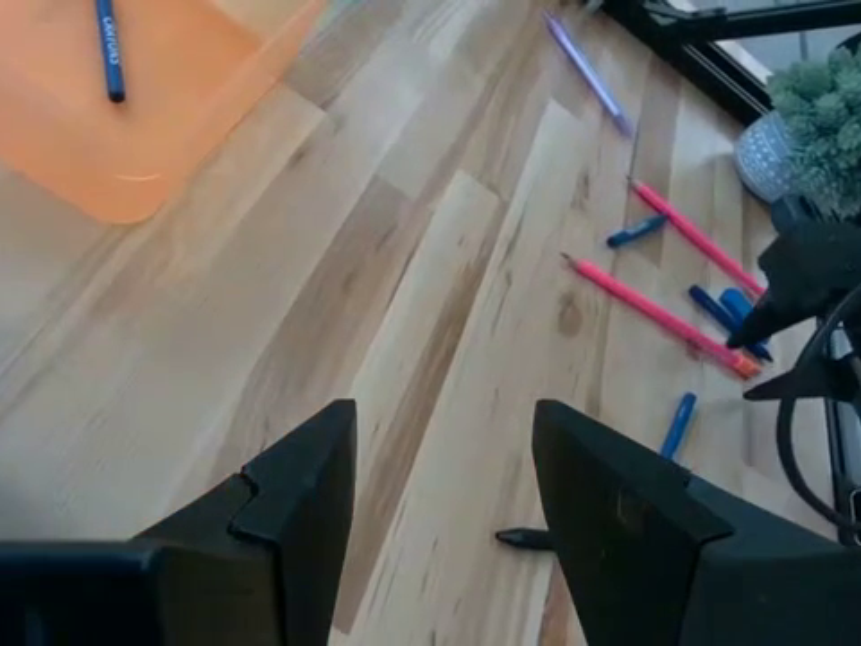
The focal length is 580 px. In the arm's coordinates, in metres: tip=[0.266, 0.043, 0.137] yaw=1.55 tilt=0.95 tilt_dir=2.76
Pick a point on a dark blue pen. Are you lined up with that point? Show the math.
Dark blue pen: at (104, 34)
Where the gripper would land, going straight down: (256, 548)
Gap right in the image: about -0.113 m
Gap up in the image: about 0.241 m
Image right, in the arm's axes = (cos(yaw), sin(yaw)) = (cos(1.55), sin(1.55)) = (0.021, 1.000)
Image up, in the arm's axes = (-sin(yaw), cos(yaw)) = (-1.000, 0.021)
Move = gap right * image right + gap up * image up = -0.113 * (0.021, 1.000) + 0.241 * (-1.000, 0.021) = (-0.243, -0.108) m
New position = tip + move = (0.266, 0.043) + (-0.243, -0.108) = (0.023, -0.065) m
Distance to move = sqrt((-0.243)^2 + (-0.108)^2) = 0.266 m
Lined up (within 0.02 m)? 0.266 >= 0.02, so no
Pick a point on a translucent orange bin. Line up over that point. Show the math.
Translucent orange bin: at (33, 54)
Where the gripper would land, going straight down: (256, 548)
Gap right in the image: about -0.139 m
Gap up in the image: about 0.216 m
Image right, in the arm's axes = (cos(yaw), sin(yaw)) = (cos(1.55), sin(1.55)) = (0.021, 1.000)
Image up, in the arm's axes = (-sin(yaw), cos(yaw)) = (-1.000, 0.021)
Move = gap right * image right + gap up * image up = -0.139 * (0.021, 1.000) + 0.216 * (-1.000, 0.021) = (-0.219, -0.134) m
New position = tip + move = (0.266, 0.043) + (-0.219, -0.134) = (0.047, -0.091) m
Distance to move = sqrt((-0.219)^2 + (-0.134)^2) = 0.257 m
Lined up before the move (within 0.02 m)? 0.257 >= 0.02, so no
